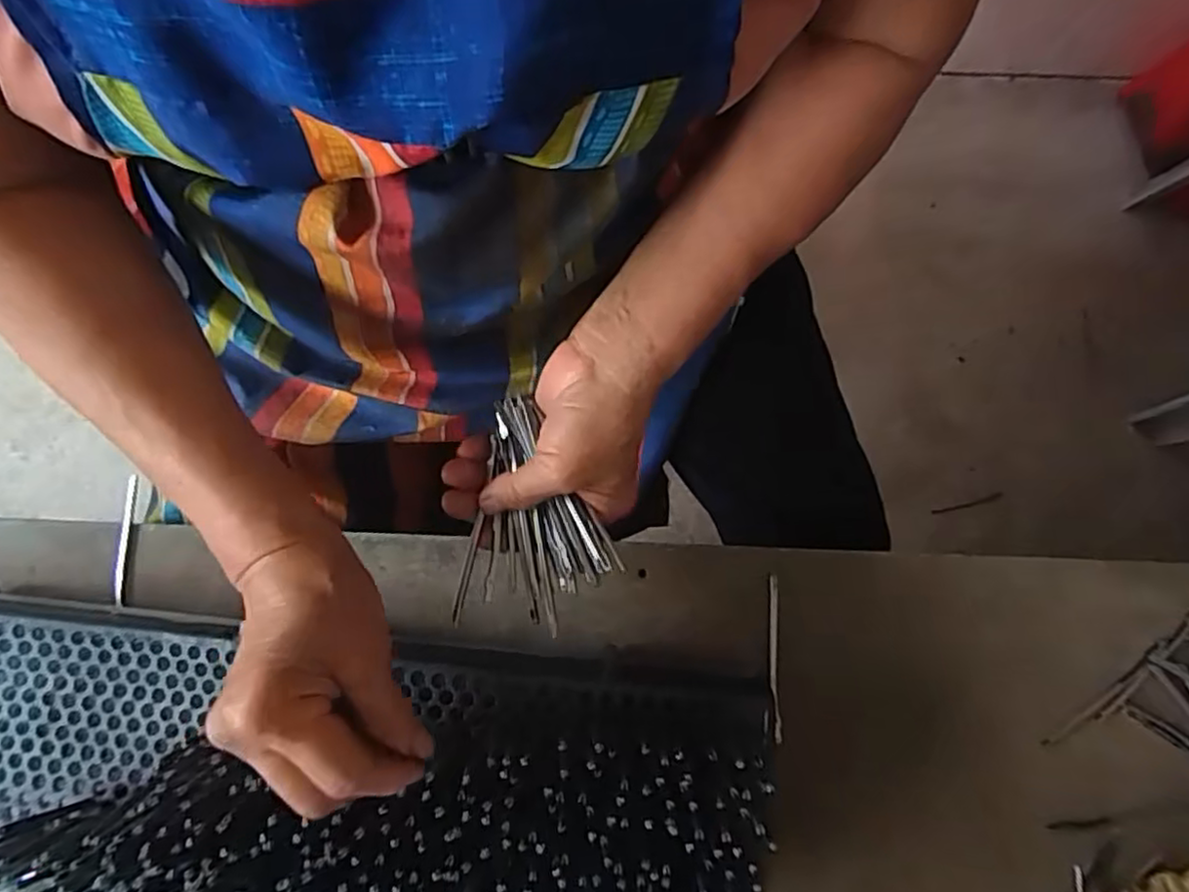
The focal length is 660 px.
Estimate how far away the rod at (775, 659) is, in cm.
44.0
